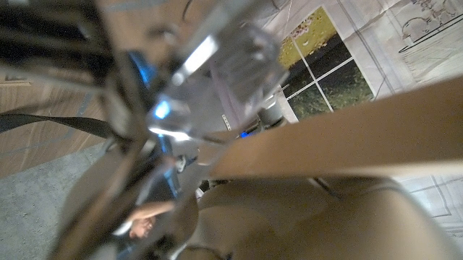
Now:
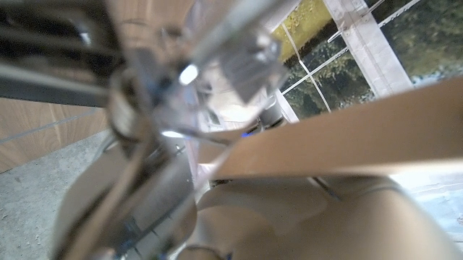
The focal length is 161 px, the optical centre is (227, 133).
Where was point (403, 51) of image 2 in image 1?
[299, 115]
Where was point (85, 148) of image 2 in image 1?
[47, 171]
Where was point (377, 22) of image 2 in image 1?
[286, 97]
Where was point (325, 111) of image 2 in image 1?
hidden
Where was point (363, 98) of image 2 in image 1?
hidden
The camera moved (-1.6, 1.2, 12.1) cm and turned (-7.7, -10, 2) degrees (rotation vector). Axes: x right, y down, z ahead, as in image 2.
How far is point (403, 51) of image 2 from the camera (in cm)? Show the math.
In image 1: (299, 115)
Lens distortion: small, but non-square pixels can throw off triangulation
Depth by eye ≈ 24.3 cm
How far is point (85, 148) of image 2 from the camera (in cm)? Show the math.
In image 1: (47, 171)
Lens distortion: small
Corrected for the turn = (47, 171) rotated by (7.7, 10, -2) degrees = (104, 149)
Parallax in x = 104 - 85 = 19 px
Pixels from centre = 104 - 227 = -123 px
Depth = (focal length * move right - pixels from centre * move ahead) / parallax = (161 * (-1.6) - (-123) * 12.1) / 19 = (-257.6 - (-1488.3)) / 19 = 1230.7 / 19 = 64.8 cm
